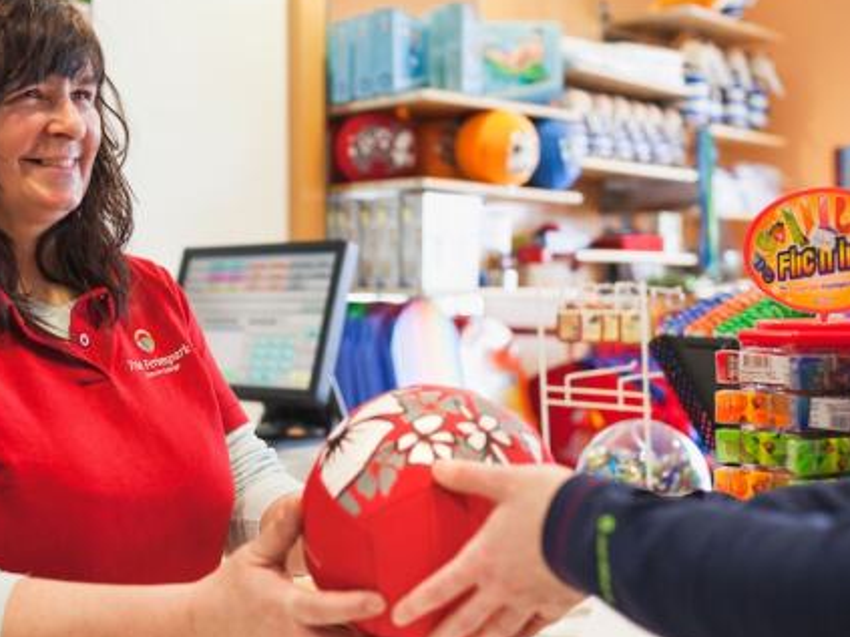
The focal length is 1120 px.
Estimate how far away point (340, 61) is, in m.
3.885
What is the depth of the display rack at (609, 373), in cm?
226.6
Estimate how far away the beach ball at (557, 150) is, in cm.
416.0
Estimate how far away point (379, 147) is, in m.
3.850
